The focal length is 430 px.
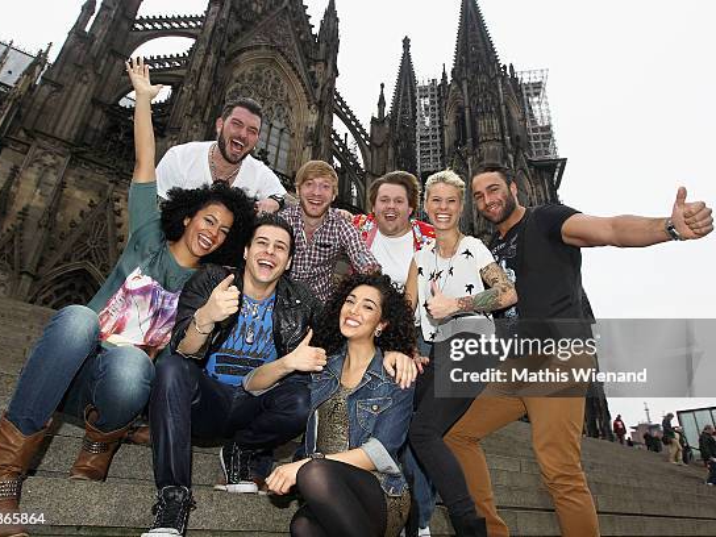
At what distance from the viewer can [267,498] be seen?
2.23 metres

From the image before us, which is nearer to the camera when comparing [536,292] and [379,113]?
[536,292]

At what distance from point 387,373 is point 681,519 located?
507 cm

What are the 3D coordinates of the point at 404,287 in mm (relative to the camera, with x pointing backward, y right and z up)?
(-3089, 341, -139)

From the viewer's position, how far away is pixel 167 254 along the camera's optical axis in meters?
2.56

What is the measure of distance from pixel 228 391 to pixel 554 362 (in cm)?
178

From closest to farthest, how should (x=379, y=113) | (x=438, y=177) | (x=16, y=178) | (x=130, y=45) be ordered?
(x=438, y=177) < (x=16, y=178) < (x=130, y=45) < (x=379, y=113)

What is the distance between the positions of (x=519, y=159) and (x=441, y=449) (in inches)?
1116

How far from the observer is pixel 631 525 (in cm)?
394

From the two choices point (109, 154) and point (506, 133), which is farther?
point (506, 133)

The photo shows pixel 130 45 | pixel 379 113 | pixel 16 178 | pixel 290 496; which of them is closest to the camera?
pixel 290 496

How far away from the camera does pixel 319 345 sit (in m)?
2.38

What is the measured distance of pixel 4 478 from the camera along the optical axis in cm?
174

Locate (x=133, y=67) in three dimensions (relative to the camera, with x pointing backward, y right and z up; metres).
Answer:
(-3.04, -1.59, 1.43)

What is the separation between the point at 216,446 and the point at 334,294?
137 centimetres

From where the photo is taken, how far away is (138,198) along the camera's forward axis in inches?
103

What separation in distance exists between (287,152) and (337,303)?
1807 centimetres

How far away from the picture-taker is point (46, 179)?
1276 centimetres

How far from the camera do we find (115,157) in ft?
45.9

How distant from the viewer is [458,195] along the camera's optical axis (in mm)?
2927

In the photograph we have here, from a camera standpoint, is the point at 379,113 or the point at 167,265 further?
the point at 379,113

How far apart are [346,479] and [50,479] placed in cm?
132

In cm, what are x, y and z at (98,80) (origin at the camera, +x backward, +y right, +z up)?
(-1501, -909, 656)
